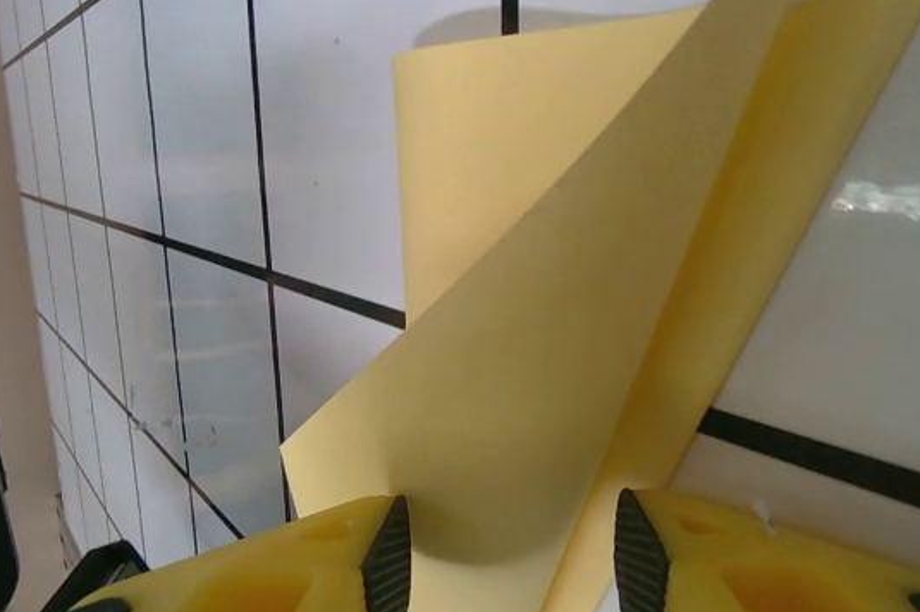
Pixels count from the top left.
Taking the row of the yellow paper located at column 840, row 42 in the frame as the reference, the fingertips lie below it.
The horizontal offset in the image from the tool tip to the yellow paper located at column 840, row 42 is 0.033 m to the right.
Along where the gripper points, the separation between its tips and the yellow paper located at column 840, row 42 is 0.005 m.
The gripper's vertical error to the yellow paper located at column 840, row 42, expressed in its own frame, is 0.063 m up.
